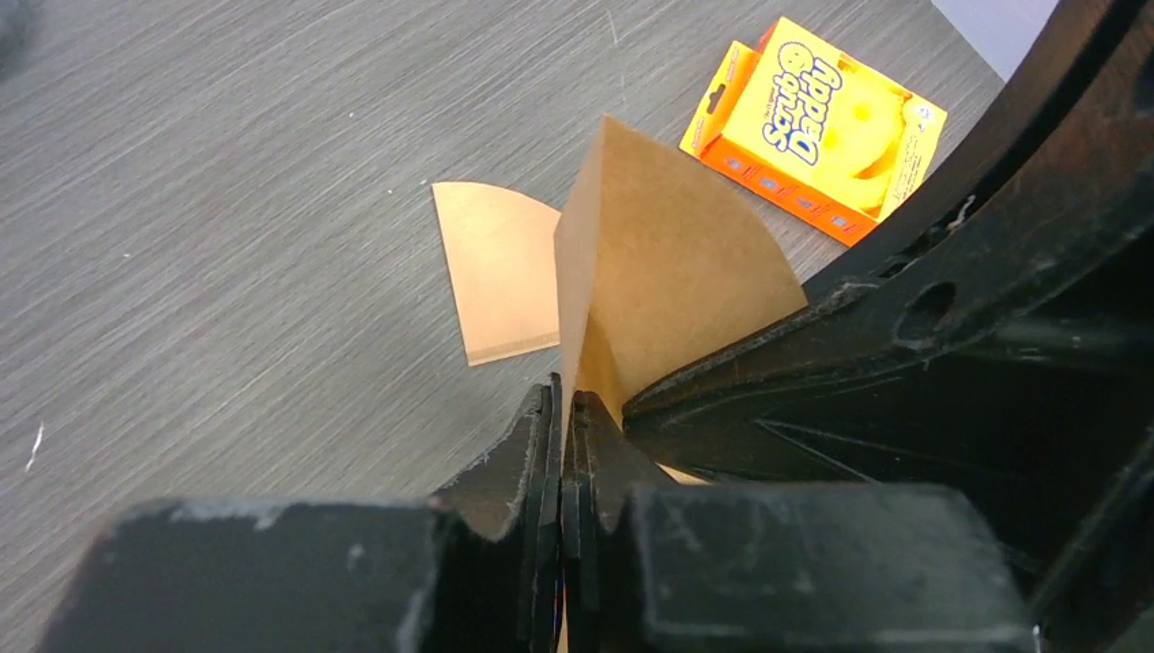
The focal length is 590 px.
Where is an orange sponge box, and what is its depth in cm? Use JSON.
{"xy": [811, 129], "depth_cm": 37.9}
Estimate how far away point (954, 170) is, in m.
0.088
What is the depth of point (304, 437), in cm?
33.6
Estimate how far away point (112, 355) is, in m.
0.328
